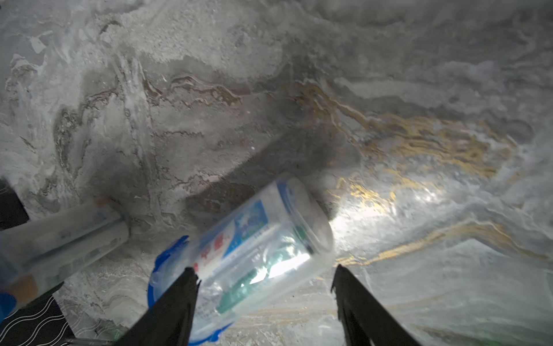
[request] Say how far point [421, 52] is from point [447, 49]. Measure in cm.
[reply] approx 1.3 cm
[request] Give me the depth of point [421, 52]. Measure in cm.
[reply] That's 12.3 cm.
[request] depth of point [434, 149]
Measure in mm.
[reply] That's 131 mm.
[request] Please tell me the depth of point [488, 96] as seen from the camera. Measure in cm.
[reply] That's 11.6 cm.
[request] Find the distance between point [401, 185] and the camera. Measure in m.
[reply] Looks like 0.144 m.
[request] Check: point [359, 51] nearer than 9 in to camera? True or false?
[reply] True.
